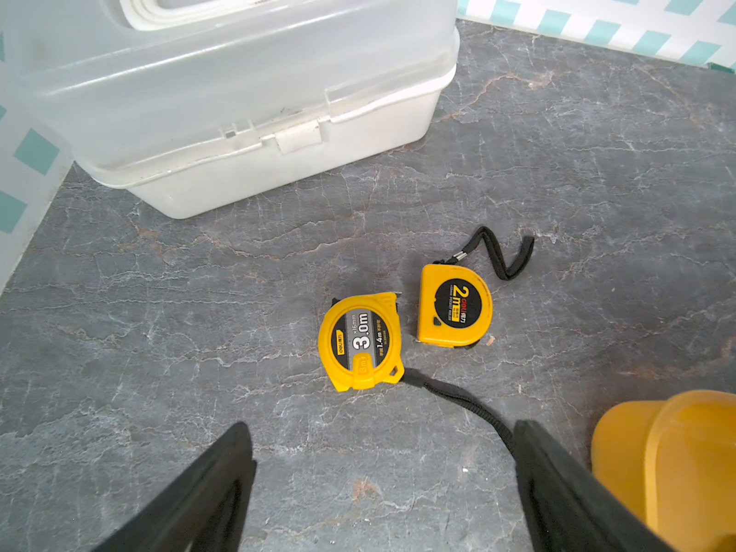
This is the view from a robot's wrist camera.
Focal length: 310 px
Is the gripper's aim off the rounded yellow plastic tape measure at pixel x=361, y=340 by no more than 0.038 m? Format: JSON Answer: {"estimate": false}
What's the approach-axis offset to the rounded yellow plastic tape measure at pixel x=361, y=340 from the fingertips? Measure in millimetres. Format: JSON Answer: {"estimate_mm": 105}
